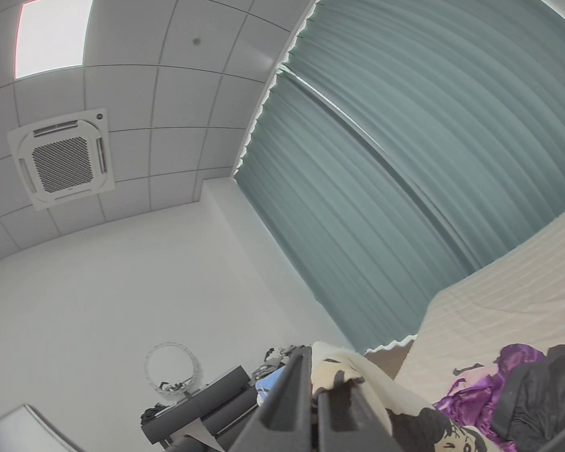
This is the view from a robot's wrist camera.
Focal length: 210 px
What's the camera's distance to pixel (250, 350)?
Its depth is about 1.98 m.
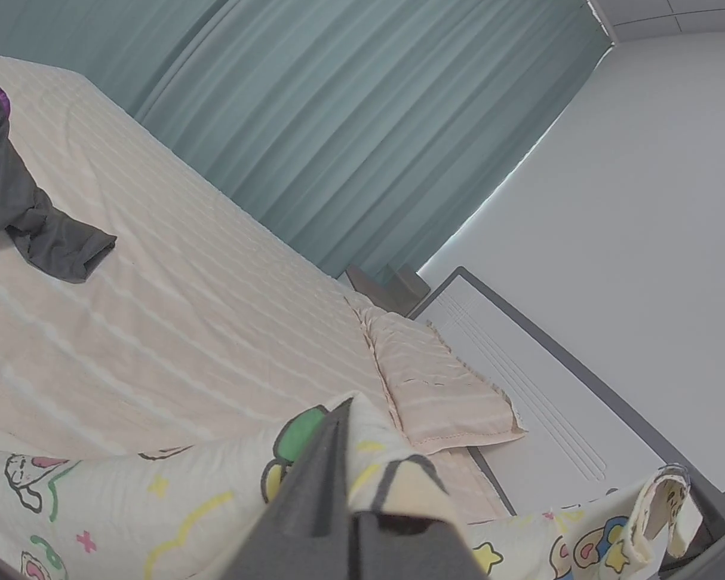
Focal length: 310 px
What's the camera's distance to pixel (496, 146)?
Its depth is about 1.61 m.
